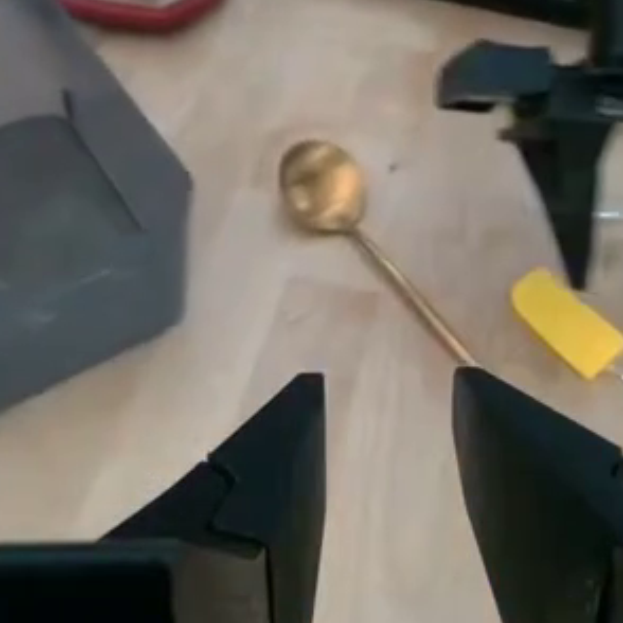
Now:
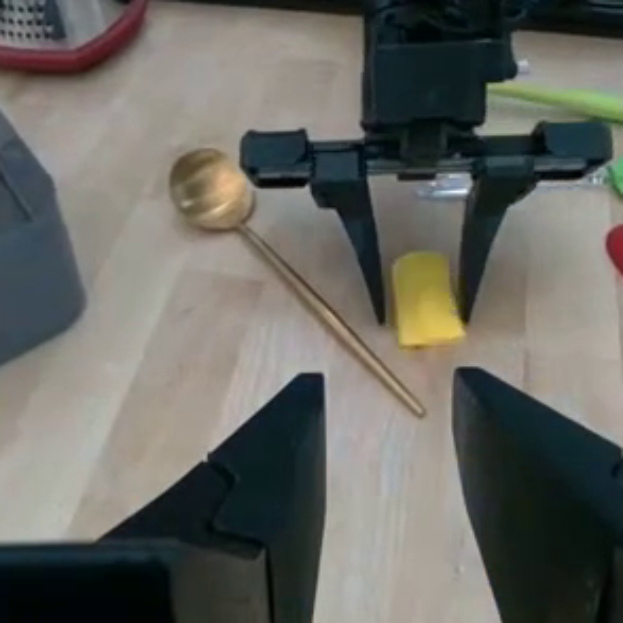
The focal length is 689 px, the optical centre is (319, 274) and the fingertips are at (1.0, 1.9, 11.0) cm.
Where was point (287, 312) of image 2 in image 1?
[406, 332]
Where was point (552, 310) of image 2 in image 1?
out of view
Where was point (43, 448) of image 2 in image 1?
[148, 463]
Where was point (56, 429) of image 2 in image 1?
[160, 443]
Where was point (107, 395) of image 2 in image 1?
[214, 408]
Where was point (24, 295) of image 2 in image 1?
[138, 296]
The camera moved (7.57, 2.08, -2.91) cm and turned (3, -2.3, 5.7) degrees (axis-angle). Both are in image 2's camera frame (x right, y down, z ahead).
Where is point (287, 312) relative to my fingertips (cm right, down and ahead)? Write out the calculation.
In image 1: (406, 332)
Lens distortion: small
With the camera's turn undone = (406, 332) rotated by (-3, 2.3, -5.7) degrees = (442, 358)
Shift in x = 442 − 287 = 155 px
Pixels from centre = 442 − 319 = 123 px
Depth = (focal length × move right − pixels from centre × move ahead) ÷ shift = (689 × 7.57 − 123 × (-2.91)) ÷ 155 = (5215.73 − (-357.93)) ÷ 155 = 5573.66 ÷ 155 = 36.0 cm
Right of the camera = (x − centre x) × depth ÷ focal length = (287 − 319) × 36.0 ÷ 689 = -1.7 cm
Down from the camera = (y − centre y) × depth ÷ focal length = (312 − 274) × 36.0 ÷ 689 = 2.0 cm
From the fingertips = (right, down, depth) − fingertips = (-1.7, 2.0, 36.0) − (1.0, 1.9, 11.0) = (-2.7, 0.1, 25.0) cm
Between the fingers? no
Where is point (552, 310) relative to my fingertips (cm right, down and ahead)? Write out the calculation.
In image 1: out of view, so can't triangulate
Estimated depth ≈ 35.3 cm
Right of the camera = (x − centre x) × depth ÷ focal length = (552 − 319) × 35.3 ÷ 689 = 11.9 cm
Down from the camera = (y − centre y) × depth ÷ focal length = (310 − 274) × 35.3 ÷ 689 = 1.8 cm
From the fingertips = (right, down, depth) − fingertips = (11.9, 1.8, 35.3) − (1.0, 1.9, 11.0) = (10.9, -0.1, 24.3) cm
Between the fingers? no
